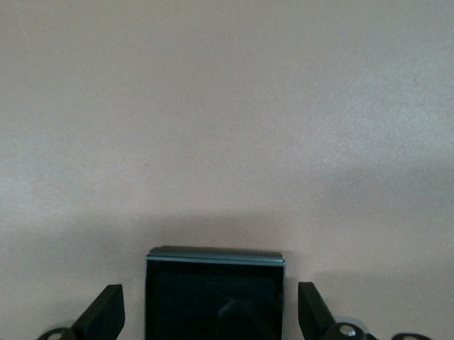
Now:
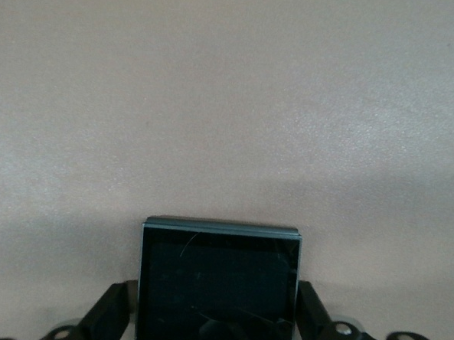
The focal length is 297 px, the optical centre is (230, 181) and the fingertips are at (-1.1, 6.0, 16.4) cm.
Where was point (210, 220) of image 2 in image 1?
[205, 249]
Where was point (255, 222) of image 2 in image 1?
[245, 249]
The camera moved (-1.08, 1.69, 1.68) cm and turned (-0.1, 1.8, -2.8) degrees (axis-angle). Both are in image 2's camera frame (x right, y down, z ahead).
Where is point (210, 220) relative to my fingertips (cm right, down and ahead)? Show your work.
Match in image 1: (205, 249)
Lens distortion: small
Without the rotation = (205, 249) rotated by (0.1, -1.8, 2.8) degrees = (192, 247)
Shift in y = 247 - 220 = 27 px
Pixels from centre = 247 - 181 = 66 px
Depth = (focal length * move down - pixels from centre * move ahead) / shift = (297 * 1.69 - 66 * 1.68) / 27 = (501.93 - 110.88) / 27 = 391.05 / 27 = 14.5 cm
Right of the camera = (x - centre x) * depth / focal length = (210 - 230) * 14.5 / 297 = -1.0 cm
Down from the camera = (y - centre y) * depth / focal length = (220 - 181) * 14.5 / 297 = 1.9 cm
From the fingertips = (right, down, depth) - fingertips = (-1.0, 1.9, 14.5) - (-1.1, 6.0, 16.4) = (0.1, -4.1, -1.9) cm
Between the fingers? no
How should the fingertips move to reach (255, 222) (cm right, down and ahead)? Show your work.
Match in image 1: (245, 249)
Lens distortion: small
Without the rotation = (245, 249) rotated by (0.1, -1.8, 2.8) degrees = (232, 249)
Shift in y = 249 - 222 = 27 px
Pixels from centre = 249 - 181 = 68 px
Depth = (focal length * move down - pixels from centre * move ahead) / shift = (297 * 1.69 - 68 * 1.68) / 27 = (501.93 - 114.24) / 27 = 387.69 / 27 = 14.4 cm
Right of the camera = (x - centre x) * depth / focal length = (255 - 230) * 14.4 / 297 = 1.2 cm
Down from the camera = (y - centre y) * depth / focal length = (222 - 181) * 14.4 / 297 = 2.0 cm
From the fingertips = (right, down, depth) - fingertips = (1.2, 2.0, 14.4) - (-1.1, 6.0, 16.4) = (2.3, -4.0, -2.0) cm
Between the fingers? no
